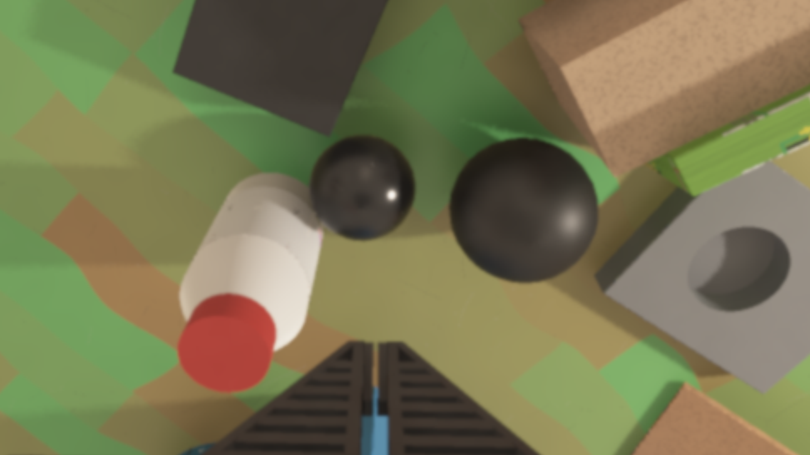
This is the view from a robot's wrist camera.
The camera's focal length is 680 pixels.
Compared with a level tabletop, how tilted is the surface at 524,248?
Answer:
8°
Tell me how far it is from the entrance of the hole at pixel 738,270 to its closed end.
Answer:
1.4cm
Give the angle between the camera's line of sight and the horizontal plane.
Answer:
62°
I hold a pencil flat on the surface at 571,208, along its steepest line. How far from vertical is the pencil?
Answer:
52°
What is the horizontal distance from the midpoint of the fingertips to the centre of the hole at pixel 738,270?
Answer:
15.6cm
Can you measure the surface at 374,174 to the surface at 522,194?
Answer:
5.4cm
